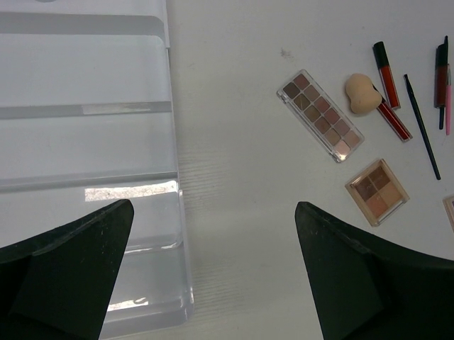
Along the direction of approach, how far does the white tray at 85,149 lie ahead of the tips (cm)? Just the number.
13.6
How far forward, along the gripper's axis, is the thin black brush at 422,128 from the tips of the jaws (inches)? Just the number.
8.9
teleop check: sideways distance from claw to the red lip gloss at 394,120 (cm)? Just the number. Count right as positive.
24.3
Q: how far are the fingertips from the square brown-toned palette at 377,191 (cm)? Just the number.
30.5
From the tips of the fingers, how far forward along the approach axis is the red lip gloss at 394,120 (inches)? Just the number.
8.8
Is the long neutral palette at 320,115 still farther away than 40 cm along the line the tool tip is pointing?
no
